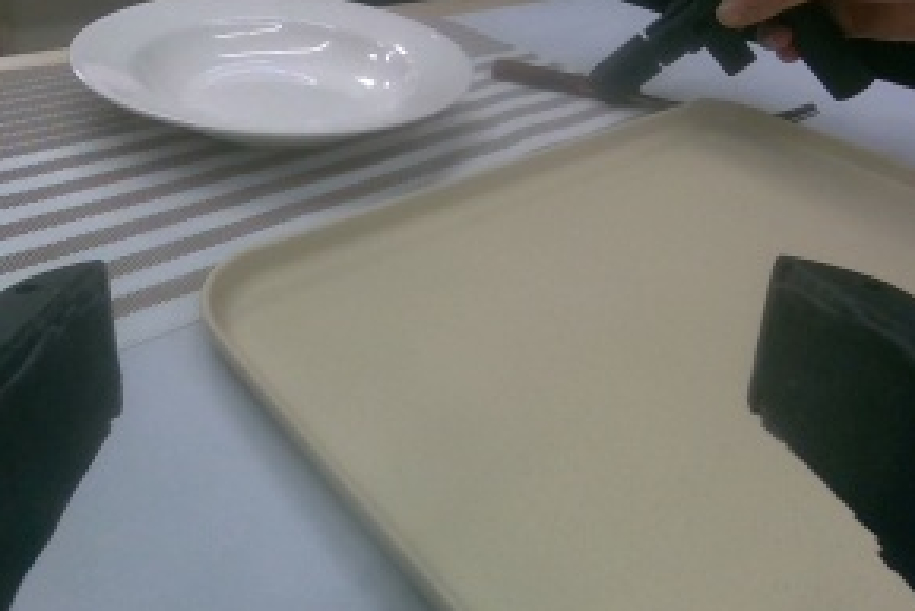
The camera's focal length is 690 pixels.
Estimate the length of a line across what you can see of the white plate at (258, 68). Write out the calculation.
Physical span ≈ 20.3 cm
Edge pixels: (74, 69), (470, 69)
Span in the image = 470 - 74 = 396 px
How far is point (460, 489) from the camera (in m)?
0.188
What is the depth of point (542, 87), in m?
0.463
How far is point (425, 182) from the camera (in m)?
0.338
